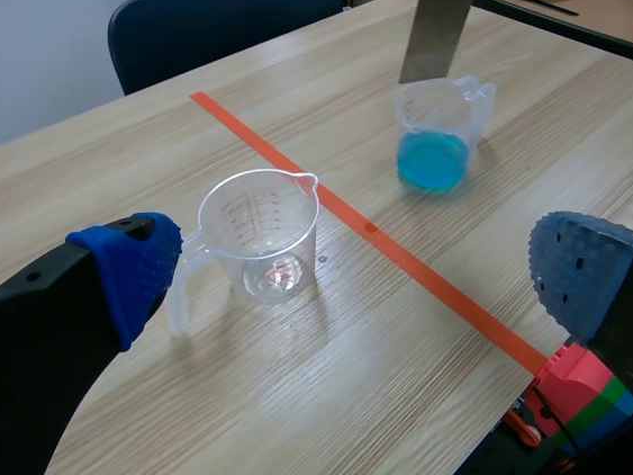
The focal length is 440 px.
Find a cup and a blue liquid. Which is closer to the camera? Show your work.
Cup: pixel (258, 216), depth ≈ 39.3 cm
Blue liquid: pixel (433, 159), depth ≈ 44.3 cm
Comparison: 39.3 < 44.3
Closer to the camera: cup
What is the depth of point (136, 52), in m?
0.671
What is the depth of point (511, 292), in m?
0.379
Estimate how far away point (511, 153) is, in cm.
50.9
